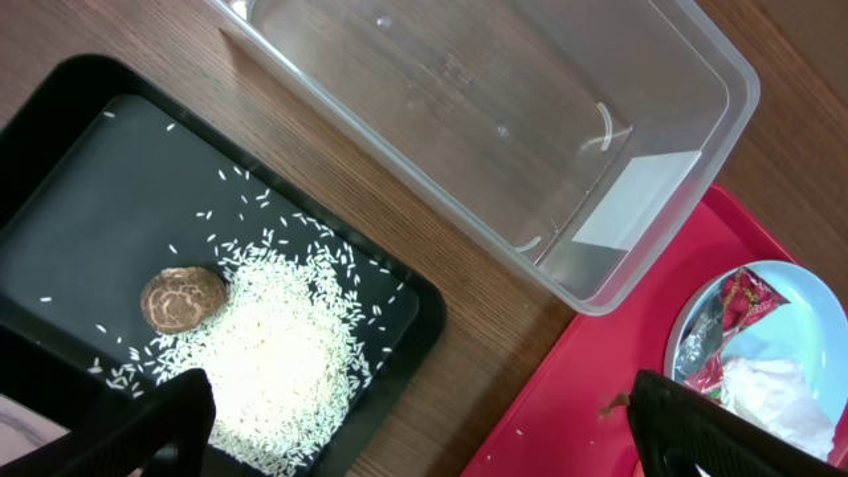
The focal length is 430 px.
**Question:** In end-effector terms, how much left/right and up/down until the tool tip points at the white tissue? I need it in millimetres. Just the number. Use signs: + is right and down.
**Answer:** +268, +185

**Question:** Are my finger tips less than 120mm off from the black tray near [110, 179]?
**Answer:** no

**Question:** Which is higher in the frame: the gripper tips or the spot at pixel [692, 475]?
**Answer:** the gripper tips

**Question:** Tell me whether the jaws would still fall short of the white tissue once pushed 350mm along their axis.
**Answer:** no

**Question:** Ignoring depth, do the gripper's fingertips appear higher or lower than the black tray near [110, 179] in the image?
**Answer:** lower

